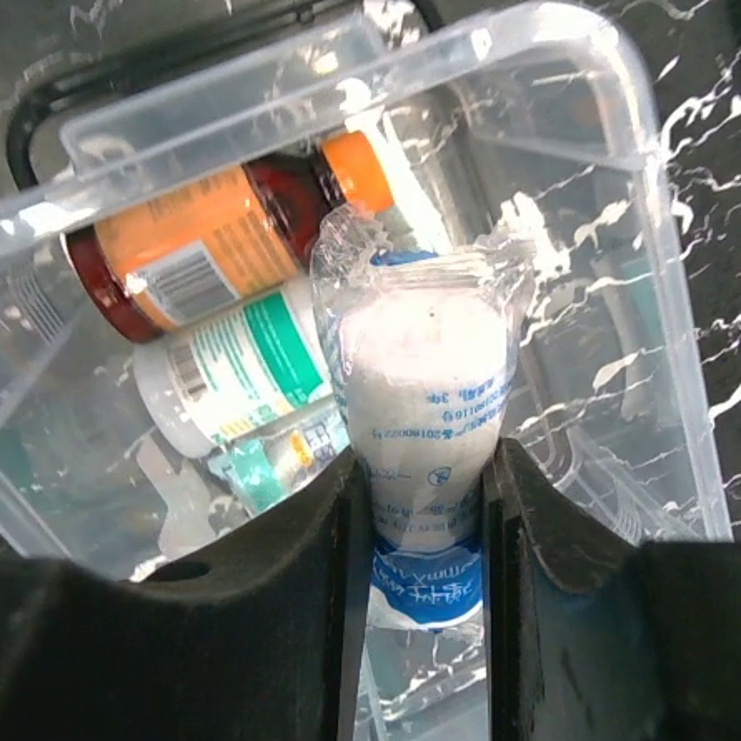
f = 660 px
Q1. In relation to the orange cap at (350, 154), is the orange label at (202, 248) right or left in the image?
A1. Left.

Q2. From this view, does the orange cap at (350, 154) appear narrower than 1.3 inches? Yes or no?
A2. Yes.

